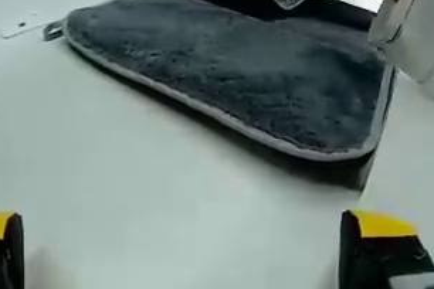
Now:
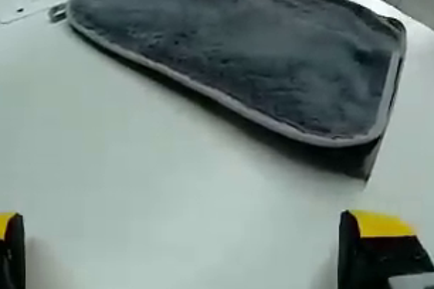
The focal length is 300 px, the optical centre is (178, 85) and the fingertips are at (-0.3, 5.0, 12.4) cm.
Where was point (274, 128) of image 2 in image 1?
[272, 144]
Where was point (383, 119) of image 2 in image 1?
[377, 132]
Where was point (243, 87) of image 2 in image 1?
[240, 104]
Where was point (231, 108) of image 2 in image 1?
[230, 126]
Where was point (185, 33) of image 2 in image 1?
[182, 51]
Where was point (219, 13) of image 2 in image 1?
[215, 30]
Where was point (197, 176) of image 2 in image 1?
[197, 189]
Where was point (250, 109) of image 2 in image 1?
[248, 127]
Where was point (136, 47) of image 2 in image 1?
[135, 66]
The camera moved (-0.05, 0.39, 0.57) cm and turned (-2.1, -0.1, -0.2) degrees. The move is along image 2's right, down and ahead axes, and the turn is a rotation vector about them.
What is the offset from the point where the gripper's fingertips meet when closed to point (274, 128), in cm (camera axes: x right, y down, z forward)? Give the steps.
Same point in image 1: (272, 144)
Lens distortion: small
With the camera's turn undone = (272, 144) rotated by (2.1, 0.1, 0.2) degrees = (272, 133)
Disparity in y = 133 - 128 = 5 px, too small to triangulate
Estimated depth ≈ 17.3 cm
Right of the camera ≈ 5.8 cm
Down from the camera ≈ 2.6 cm
From the fingertips = (right, down, depth) - fingertips = (5.8, 2.6, 17.3) - (-0.3, 5.0, 12.4) = (6.1, -2.4, 4.9) cm
Would closing now pinch that exact spot? no
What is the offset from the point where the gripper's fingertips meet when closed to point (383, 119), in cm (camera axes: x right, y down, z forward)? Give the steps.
Same point in image 1: (377, 132)
Lens distortion: too large to triangulate
Estimated depth ≈ 16.9 cm
Right of the camera ≈ 14.0 cm
Down from the camera ≈ 2.4 cm
From the fingertips = (right, down, depth) - fingertips = (14.0, 2.4, 16.9) - (-0.3, 5.0, 12.4) = (14.3, -2.6, 4.5) cm
Would closing now pinch that exact spot? no
